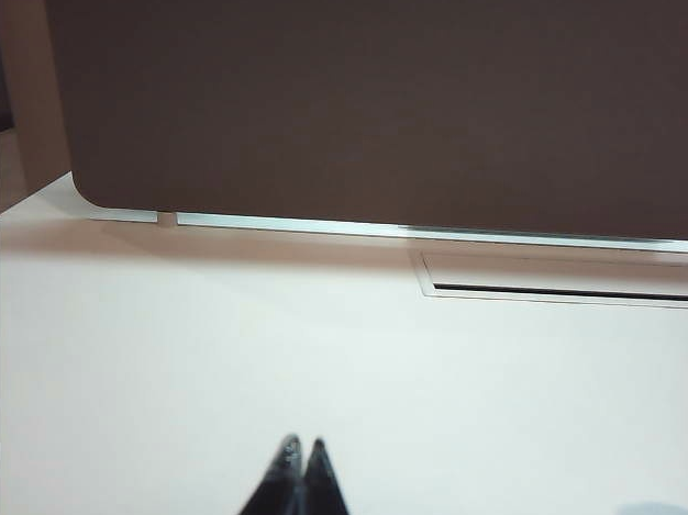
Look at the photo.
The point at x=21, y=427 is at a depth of 32 cm.
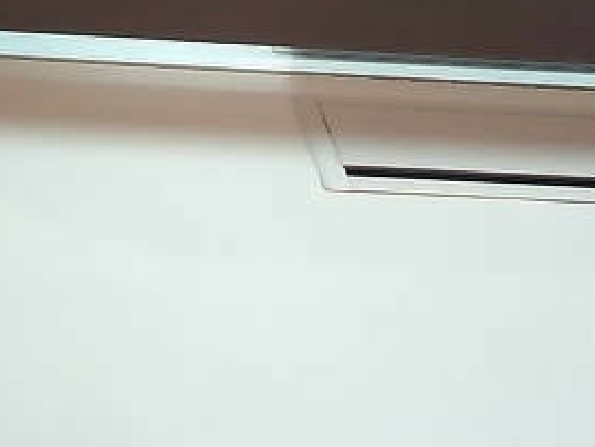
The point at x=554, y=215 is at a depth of 53 cm.
